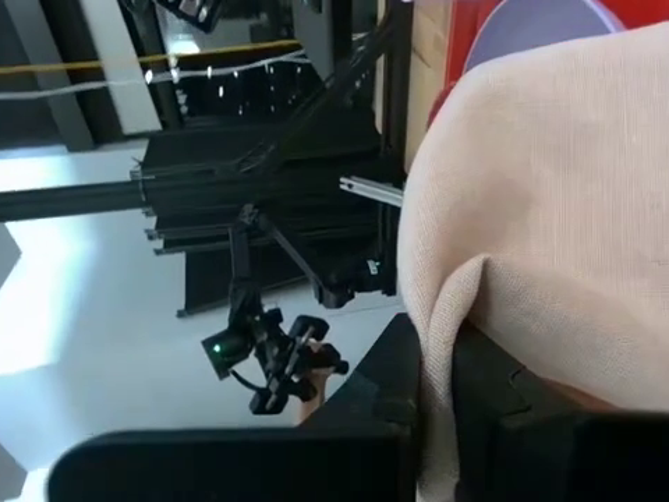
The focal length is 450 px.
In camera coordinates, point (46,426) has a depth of 3.36m.
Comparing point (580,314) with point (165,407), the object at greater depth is point (165,407).
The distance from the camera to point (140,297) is 3.35m.
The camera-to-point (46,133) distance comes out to 3.68m.
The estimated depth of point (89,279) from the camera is 3.34m.
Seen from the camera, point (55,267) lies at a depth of 3.34m.
